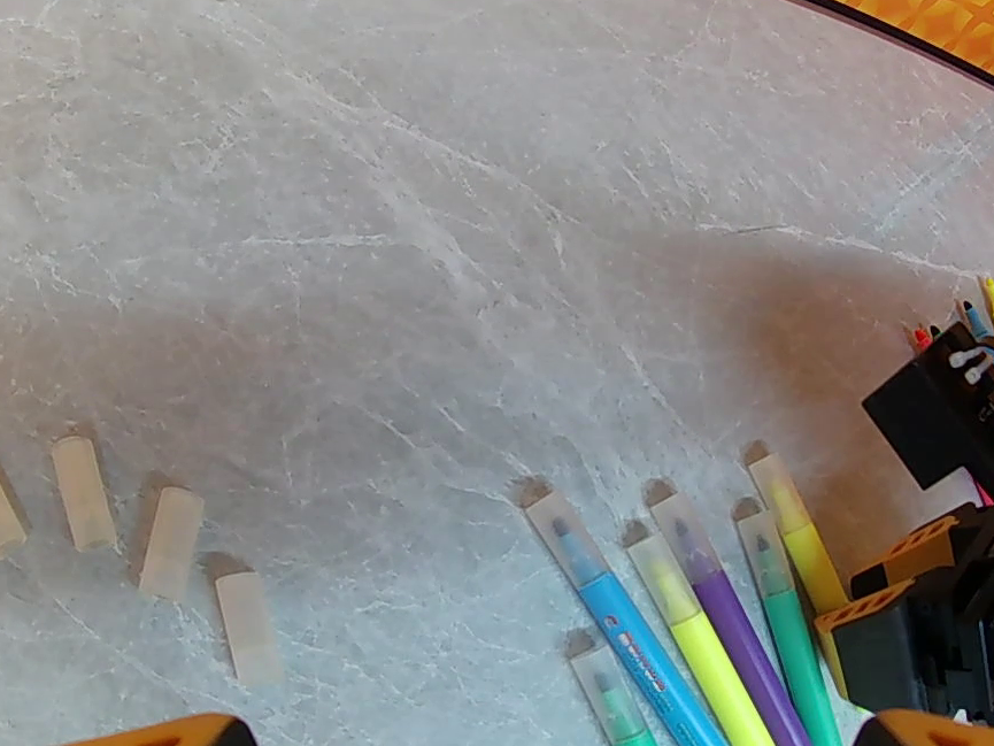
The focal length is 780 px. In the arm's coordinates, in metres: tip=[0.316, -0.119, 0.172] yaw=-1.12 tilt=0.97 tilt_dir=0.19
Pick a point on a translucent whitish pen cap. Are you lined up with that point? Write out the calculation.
Translucent whitish pen cap: at (553, 515)
Spot straight below the gripper: (320, 714)
Gap right in the picture ≈ 0.083 m
Gap up in the picture ≈ 0.075 m
Picture right, in the arm's axes = (cos(yaw), sin(yaw)) = (cos(-1.12), sin(-1.12)) = (0.436, -0.900)
Picture up, in the arm's axes = (-sin(yaw), cos(yaw)) = (0.900, 0.436)
Move = gap right · picture right + gap up · picture up = 0.083 · (0.436, -0.900) + 0.075 · (0.900, 0.436) = (0.104, -0.042) m
Target = tip + move = (0.316, -0.119) + (0.104, -0.042) = (0.420, -0.161) m
Distance to move = √(0.104² + (-0.042)²) = 0.112 m
Lined up (within 0.02 m)? 0.112 ≥ 0.02, so no
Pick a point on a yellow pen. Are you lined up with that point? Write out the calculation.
Yellow pen: at (664, 581)
Spot straight below the gripper: (320, 714)
Gap right in the picture ≈ 0.127 m
Gap up in the picture ≈ 0.052 m
Picture right, in the arm's axes = (cos(yaw), sin(yaw)) = (cos(-1.12), sin(-1.12)) = (0.436, -0.900)
Picture up, in the arm's axes = (-sin(yaw), cos(yaw)) = (0.900, 0.436)
Move = gap right · picture right + gap up · picture up = 0.127 · (0.436, -0.900) + 0.052 · (0.900, 0.436) = (0.102, -0.092) m
Target = tip + move = (0.316, -0.119) + (0.102, -0.092) = (0.418, -0.211) m
Distance to move = √(0.102² + (-0.092)²) = 0.137 m
Lined up (within 0.02 m)? 0.137 ≥ 0.02, so no
